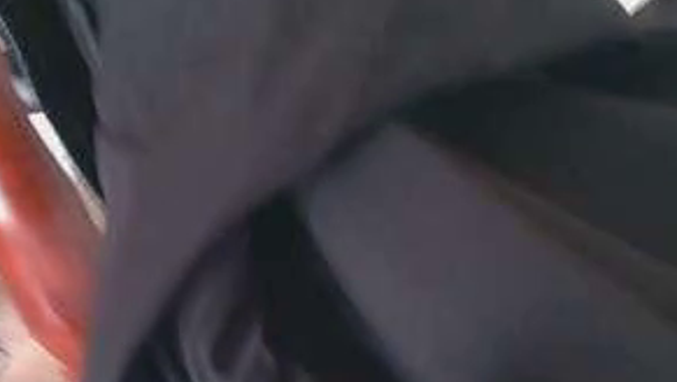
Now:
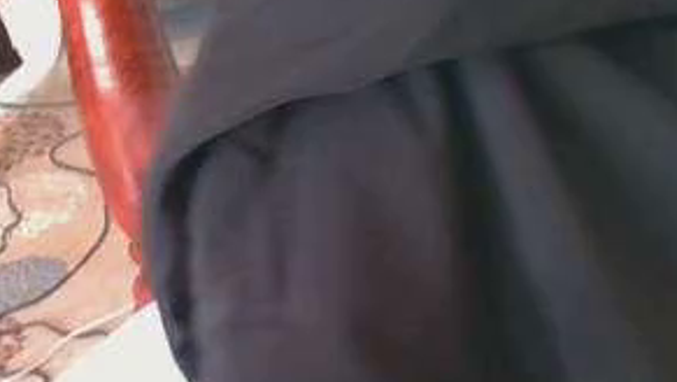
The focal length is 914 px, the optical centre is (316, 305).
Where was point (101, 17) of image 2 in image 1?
out of view
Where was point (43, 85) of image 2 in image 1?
hidden
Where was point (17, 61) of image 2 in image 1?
out of view
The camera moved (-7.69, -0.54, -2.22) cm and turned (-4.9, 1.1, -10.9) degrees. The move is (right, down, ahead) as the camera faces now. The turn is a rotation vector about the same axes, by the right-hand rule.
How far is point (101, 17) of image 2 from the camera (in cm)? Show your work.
In image 1: out of view, so can't triangulate
Depth ≈ 73.9 cm
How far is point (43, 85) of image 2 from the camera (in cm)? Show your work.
In image 1: hidden, so can't triangulate
Depth ≈ 325.5 cm
